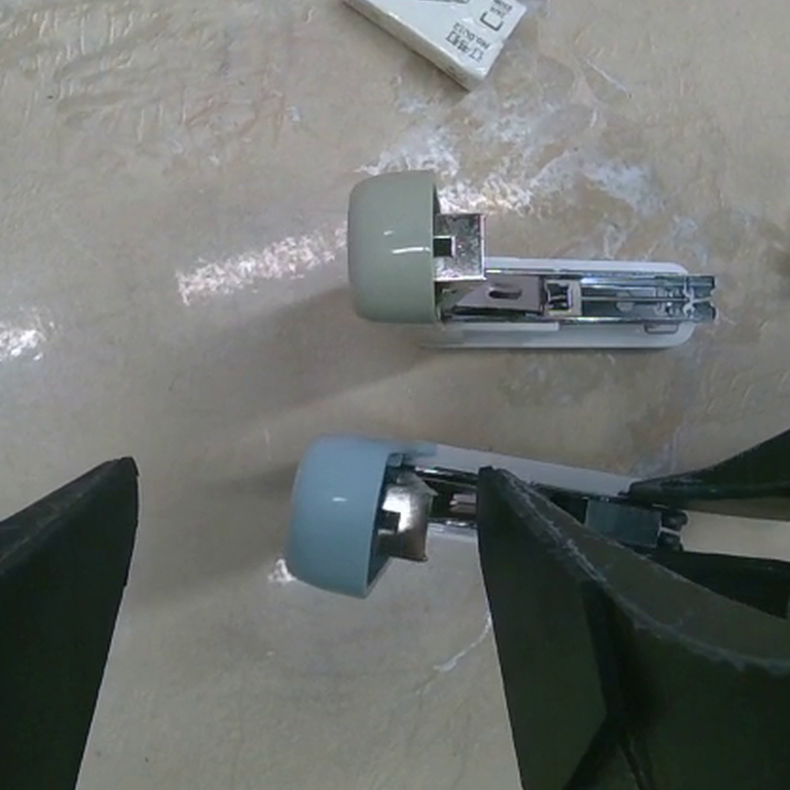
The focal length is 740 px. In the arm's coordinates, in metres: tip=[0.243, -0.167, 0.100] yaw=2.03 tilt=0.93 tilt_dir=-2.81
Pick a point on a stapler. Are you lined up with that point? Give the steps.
Stapler: at (562, 288)
Spot straight below the gripper: (270, 456)
Gap right in the picture: about 0.087 m
Gap up in the picture: about 0.053 m
Picture right, in the arm's axes = (cos(yaw), sin(yaw)) = (cos(2.03), sin(2.03)) = (-0.443, 0.896)
Picture up, in the arm's axes = (-sin(yaw), cos(yaw)) = (-0.896, -0.443)
Move = gap right * picture right + gap up * picture up = 0.087 * (-0.443, 0.896) + 0.053 * (-0.896, -0.443) = (-0.086, 0.054) m
New position = tip + move = (0.243, -0.167) + (-0.086, 0.054) = (0.157, -0.113) m
Length of the move = sqrt((-0.086)^2 + 0.054^2) = 0.102 m
Lined up (within 0.02 m)? 0.102 >= 0.02, so no
